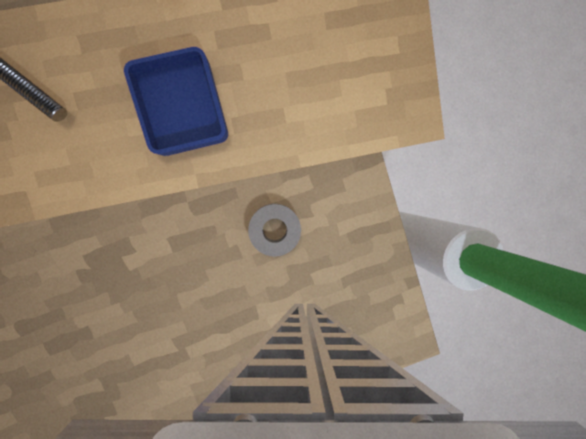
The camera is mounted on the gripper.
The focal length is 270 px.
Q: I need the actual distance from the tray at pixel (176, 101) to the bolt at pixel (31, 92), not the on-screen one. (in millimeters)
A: 151
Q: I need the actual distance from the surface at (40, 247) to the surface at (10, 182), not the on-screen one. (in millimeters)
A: 86
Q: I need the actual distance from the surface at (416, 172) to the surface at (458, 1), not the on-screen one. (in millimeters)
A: 617
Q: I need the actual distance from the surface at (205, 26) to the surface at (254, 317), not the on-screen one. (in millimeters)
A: 381
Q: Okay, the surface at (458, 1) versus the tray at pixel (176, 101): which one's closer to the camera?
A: tray at pixel (176, 101)
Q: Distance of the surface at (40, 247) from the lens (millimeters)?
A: 350
